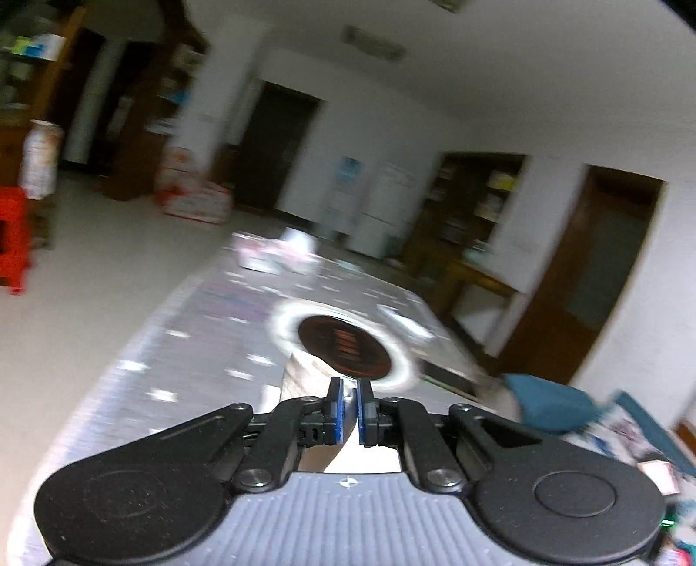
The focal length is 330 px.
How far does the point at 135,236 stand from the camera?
2239 millimetres

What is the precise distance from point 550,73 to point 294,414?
347.0 cm

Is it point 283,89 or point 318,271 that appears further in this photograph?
point 283,89

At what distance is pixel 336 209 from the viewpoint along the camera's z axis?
4.804 m

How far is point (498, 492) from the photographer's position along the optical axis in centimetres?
5.0

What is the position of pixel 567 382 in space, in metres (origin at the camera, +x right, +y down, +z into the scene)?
(1.491, 0.516, 1.802)

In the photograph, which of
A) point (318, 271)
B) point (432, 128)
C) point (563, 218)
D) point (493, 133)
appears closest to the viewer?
point (318, 271)

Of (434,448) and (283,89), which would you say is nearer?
(434,448)

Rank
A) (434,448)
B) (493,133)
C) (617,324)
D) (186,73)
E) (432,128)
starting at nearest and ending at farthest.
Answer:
(434,448) < (617,324) < (186,73) < (493,133) < (432,128)

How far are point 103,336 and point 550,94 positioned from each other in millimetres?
4103

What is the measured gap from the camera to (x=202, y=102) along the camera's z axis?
10.439 ft

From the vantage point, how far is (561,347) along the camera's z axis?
198.2 centimetres

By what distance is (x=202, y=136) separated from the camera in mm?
3391

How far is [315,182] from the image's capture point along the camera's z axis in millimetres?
4632

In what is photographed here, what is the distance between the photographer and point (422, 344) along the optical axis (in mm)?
838

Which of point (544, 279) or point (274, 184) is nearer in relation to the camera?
point (544, 279)

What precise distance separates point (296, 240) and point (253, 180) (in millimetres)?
4039

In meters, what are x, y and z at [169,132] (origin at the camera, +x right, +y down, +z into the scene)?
(-2.238, -2.161, 3.127)

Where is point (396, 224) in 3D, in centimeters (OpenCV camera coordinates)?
(70.4, -123.4, 474.0)

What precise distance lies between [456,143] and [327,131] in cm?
198.4

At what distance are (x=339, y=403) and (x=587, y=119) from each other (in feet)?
10.815

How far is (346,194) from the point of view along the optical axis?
473.6cm

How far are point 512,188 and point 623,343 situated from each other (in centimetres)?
208.3
